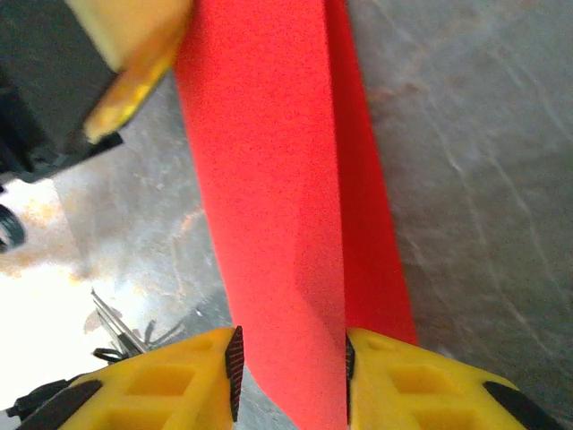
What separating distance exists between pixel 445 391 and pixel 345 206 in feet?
0.16

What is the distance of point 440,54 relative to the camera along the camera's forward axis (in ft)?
0.23

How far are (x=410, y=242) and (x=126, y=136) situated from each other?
0.662 ft

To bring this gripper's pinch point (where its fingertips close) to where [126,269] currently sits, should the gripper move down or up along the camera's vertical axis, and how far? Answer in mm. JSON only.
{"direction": "down", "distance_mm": 24}

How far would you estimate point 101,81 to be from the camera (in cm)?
10.7

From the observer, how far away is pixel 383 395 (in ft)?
0.20

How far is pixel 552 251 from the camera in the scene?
65mm

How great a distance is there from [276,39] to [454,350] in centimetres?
9.5

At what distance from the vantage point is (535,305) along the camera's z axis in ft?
0.23

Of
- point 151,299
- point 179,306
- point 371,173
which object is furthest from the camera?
point 151,299

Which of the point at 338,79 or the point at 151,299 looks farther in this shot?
the point at 151,299

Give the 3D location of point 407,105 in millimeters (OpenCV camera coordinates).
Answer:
(26, -24, 77)

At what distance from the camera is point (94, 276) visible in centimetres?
57.7

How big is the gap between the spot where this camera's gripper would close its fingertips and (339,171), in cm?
4.8

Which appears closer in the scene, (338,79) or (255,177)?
(338,79)

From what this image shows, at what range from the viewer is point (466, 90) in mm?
67

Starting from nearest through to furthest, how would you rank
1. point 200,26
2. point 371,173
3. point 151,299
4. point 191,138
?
point 371,173 < point 200,26 < point 191,138 < point 151,299

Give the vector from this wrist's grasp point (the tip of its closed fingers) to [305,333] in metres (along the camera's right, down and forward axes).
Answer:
(0.006, 0.011, 0.039)

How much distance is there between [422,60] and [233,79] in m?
0.07

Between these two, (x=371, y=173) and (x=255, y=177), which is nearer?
(x=371, y=173)

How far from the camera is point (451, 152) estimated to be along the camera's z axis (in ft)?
0.24

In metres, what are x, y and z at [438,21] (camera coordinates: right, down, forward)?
(0.029, -0.037, 0.067)

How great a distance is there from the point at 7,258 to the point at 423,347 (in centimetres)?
74.2

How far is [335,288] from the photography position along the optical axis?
4.33 inches

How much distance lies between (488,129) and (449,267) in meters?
0.03

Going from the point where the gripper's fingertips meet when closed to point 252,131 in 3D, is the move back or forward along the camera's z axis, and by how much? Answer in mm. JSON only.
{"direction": "forward", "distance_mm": 24}

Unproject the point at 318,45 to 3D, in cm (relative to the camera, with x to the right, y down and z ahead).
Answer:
(0.7, -4.1, 8.6)
